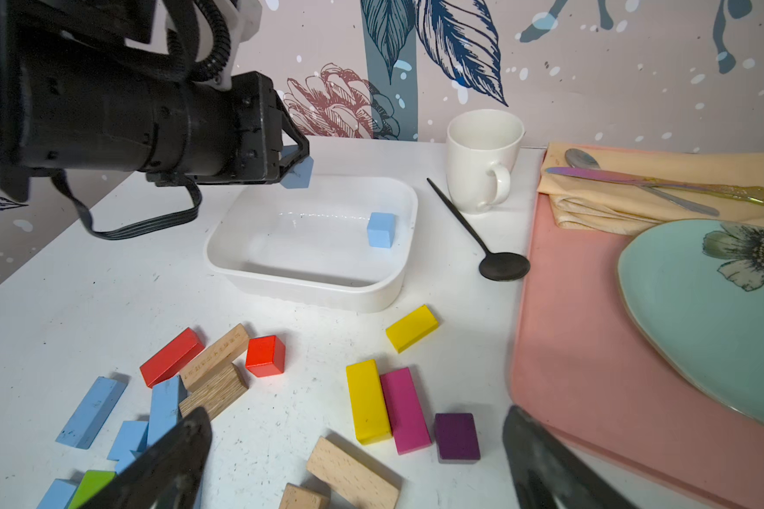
1. Are my fingertips within 0.23 m of the pink bar at column 410, row 432?
Options: No | Yes
Yes
2. Estimate the sideways and vertical offset of the white ceramic mug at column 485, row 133 from the gripper's line of sight.
Options: left 0.158 m / up 0.050 m | right 0.158 m / down 0.050 m | left 0.158 m / down 0.050 m | right 0.158 m / up 0.050 m
right 0.158 m / up 0.050 m
3. fingertips—the shallow white plastic tub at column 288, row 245 distance?
Options: 0.050 m | 0.180 m | 0.341 m | 0.095 m
0.341 m
4. The black spoon — how far ahead of the fingertips along the approach axis?
Options: 0.443 m | 0.220 m
0.220 m
